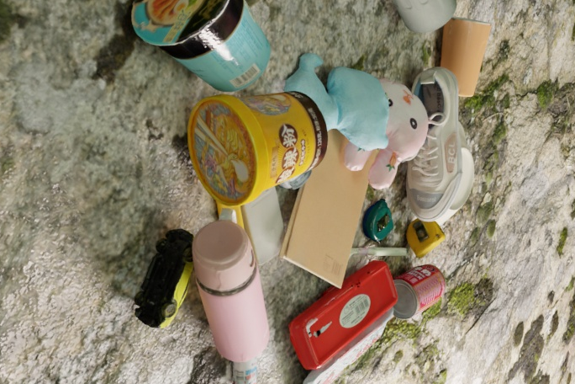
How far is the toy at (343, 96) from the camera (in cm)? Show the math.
Edge pixels: (285, 81), (387, 142)
True span parallel to the image plane ≈ 15.5 cm
Span in the image = √((387 − 285)² + (142 − 81)²) = 119 px
Focal length ≈ 770 px
Distance = focal length × true span / span in the image = 770 × 15.5 / 119 = 100.3 cm
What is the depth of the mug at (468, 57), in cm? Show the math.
Edge pixels: (479, 21), (460, 96)
True span parallel to the image plane ≈ 12.5 cm
Span in the image = √((479 − 460)² + (96 − 21)²) = 77 px
Distance = focal length × true span / span in the image = 770 × 12.5 / 77 = 125.0 cm
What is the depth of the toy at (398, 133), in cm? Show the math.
Edge pixels: (416, 96), (370, 186)
True span parallel to the image plane ≈ 14.2 cm
Span in the image = √((416 − 370)² + (186 − 96)²) = 101 px
Distance = focal length × true span / span in the image = 770 × 14.2 / 101 = 108.3 cm
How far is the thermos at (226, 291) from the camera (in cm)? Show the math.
Edge pixels: (210, 222), (249, 361)
True span parallel to the image plane ≈ 15.8 cm
Span in the image = √((249 − 210)² + (361 − 222)²) = 144 px
Distance = focal length × true span / span in the image = 770 × 15.8 / 144 = 84.5 cm
